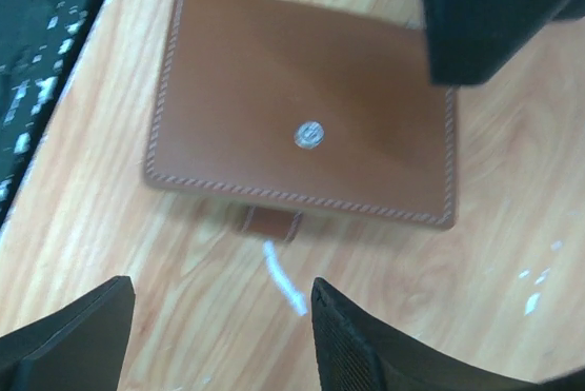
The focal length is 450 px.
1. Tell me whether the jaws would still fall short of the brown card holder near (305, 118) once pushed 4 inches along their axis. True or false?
False
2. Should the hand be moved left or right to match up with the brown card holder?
Right
